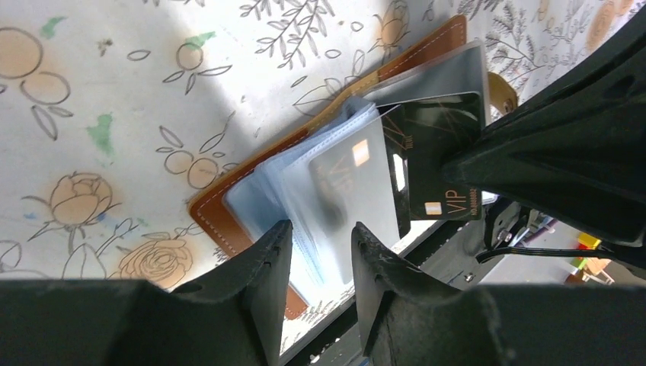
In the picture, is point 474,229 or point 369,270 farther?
point 474,229

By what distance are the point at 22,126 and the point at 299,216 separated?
0.315 ft

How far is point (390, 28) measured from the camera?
14.6 centimetres

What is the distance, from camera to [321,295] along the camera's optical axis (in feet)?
0.66

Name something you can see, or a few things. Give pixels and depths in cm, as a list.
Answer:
- orange-gold chip (358, 157): 14.9 cm

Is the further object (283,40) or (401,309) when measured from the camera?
(283,40)

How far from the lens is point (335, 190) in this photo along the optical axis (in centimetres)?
15.0

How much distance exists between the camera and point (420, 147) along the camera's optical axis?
0.530 ft

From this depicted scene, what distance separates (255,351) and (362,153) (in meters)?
0.10

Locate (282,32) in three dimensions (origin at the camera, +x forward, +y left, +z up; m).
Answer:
(0.119, 0.015, 0.056)

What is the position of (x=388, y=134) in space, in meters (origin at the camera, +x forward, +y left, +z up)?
(0.154, -0.030, 0.024)

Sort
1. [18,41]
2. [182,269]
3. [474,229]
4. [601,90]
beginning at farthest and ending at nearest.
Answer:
[474,229] → [182,269] → [601,90] → [18,41]

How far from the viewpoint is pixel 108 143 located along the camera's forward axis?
0.336ft

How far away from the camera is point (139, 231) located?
0.395 ft

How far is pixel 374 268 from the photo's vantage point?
0.295ft

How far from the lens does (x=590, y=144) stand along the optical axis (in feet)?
0.39

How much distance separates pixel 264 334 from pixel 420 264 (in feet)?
0.69

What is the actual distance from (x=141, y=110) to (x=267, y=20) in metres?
0.05
